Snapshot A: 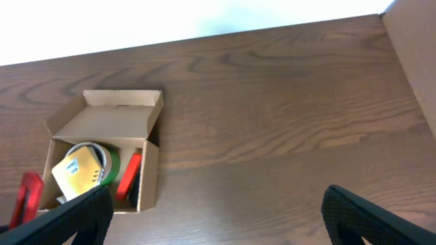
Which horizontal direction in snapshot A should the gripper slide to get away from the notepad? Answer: right
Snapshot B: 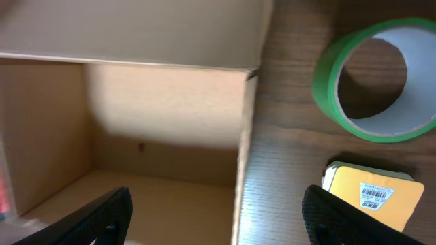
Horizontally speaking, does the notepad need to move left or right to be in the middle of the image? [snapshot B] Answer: left
